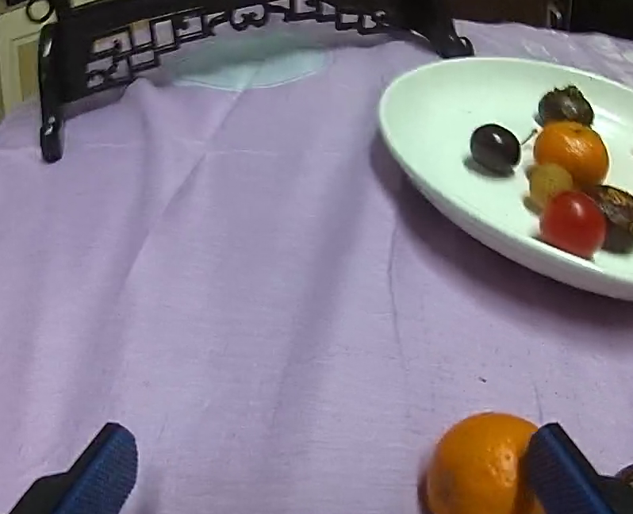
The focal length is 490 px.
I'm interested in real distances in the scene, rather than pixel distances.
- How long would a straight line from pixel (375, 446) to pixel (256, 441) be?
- about 4.1 centimeters
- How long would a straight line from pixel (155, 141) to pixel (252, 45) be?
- about 17.3 centimeters
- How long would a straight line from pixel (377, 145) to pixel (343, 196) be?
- about 5.9 centimeters
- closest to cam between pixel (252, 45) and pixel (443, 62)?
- pixel (443, 62)
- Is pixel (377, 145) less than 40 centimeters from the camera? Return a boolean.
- true
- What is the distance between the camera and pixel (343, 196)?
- about 26.2 centimeters
